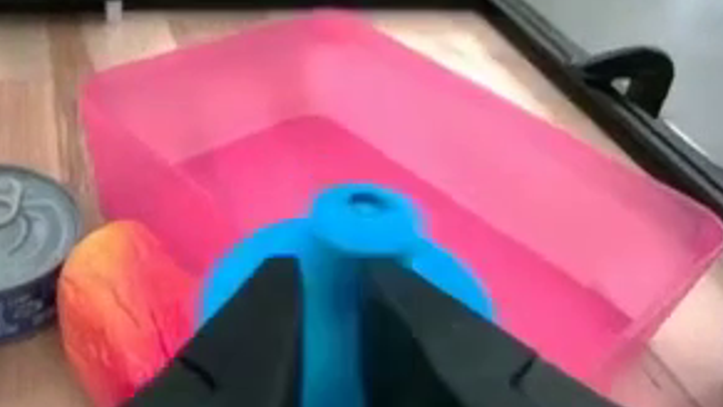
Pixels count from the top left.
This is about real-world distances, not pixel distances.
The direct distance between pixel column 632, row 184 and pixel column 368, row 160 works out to 151 millimetres.
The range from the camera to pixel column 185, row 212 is 335 millimetres.
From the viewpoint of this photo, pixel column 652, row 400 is 381 millimetres away.
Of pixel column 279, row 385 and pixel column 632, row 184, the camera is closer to pixel column 279, row 385.
